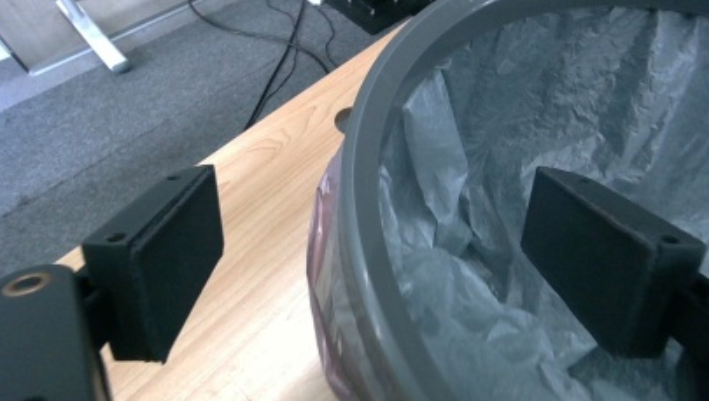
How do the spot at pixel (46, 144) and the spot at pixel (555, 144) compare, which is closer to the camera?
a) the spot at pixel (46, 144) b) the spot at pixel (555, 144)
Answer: b) the spot at pixel (555, 144)
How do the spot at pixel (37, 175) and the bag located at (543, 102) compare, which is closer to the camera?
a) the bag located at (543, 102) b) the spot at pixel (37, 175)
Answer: a) the bag located at (543, 102)
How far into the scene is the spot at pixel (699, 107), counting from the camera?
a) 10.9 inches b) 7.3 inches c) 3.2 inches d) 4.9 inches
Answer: b) 7.3 inches
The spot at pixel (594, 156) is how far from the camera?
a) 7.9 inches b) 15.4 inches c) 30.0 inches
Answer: a) 7.9 inches
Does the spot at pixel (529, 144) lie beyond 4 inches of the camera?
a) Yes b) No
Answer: a) Yes
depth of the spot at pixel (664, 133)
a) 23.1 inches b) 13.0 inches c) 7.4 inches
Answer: c) 7.4 inches
